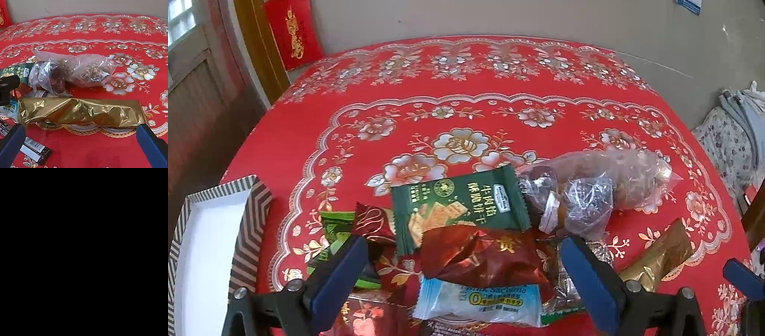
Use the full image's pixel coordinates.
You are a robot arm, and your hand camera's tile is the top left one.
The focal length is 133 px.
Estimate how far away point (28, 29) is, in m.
0.527
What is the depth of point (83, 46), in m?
0.344
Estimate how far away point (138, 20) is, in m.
0.479
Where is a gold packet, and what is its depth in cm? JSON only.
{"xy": [80, 112], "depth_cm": 15.6}
